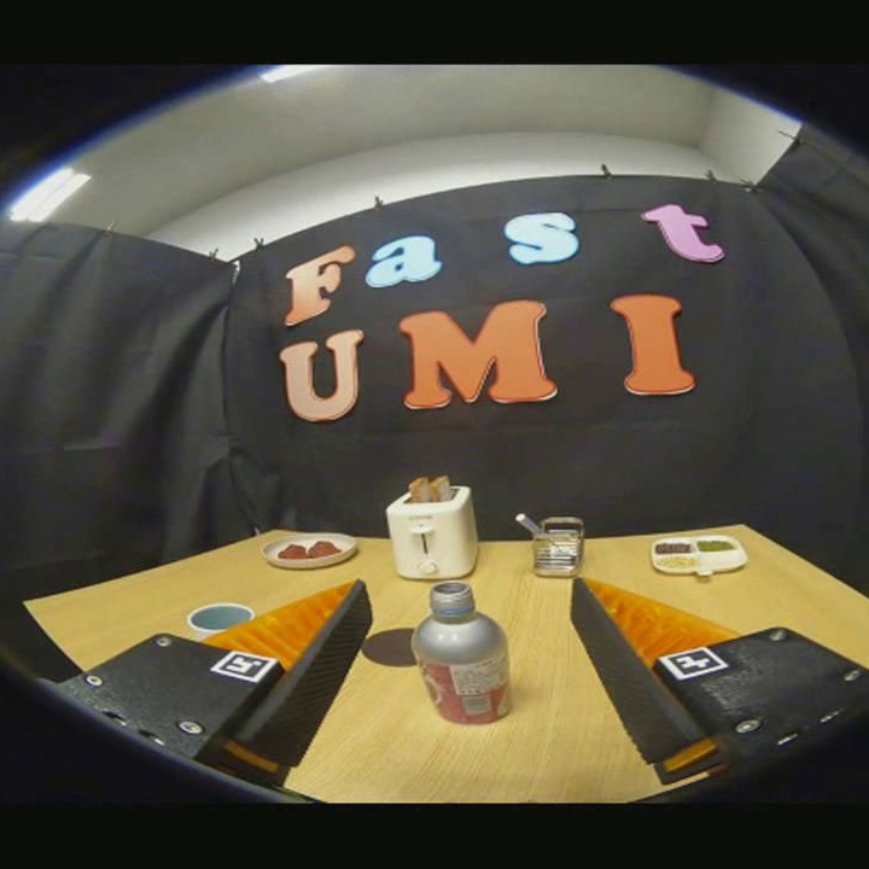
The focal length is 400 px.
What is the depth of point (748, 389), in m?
0.75
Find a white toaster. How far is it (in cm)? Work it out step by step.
Position in the image: (432, 532)
Endpoints: (391, 538), (476, 528)
Span in pixels = √((476 - 391)² + (538 - 528)²) = 86 px
True span ≈ 14.9 cm
Distance from the camera = focal length × true span / span in pixels = 400 × 14.9 / 86 = 69.3 cm
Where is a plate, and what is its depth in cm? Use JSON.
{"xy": [276, 558], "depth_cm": 78.4}
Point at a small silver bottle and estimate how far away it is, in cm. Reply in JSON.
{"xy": [461, 658], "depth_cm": 25.1}
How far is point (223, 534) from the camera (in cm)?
108.5
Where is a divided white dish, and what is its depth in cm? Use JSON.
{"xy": [699, 554], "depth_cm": 56.5}
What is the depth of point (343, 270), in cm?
101.2
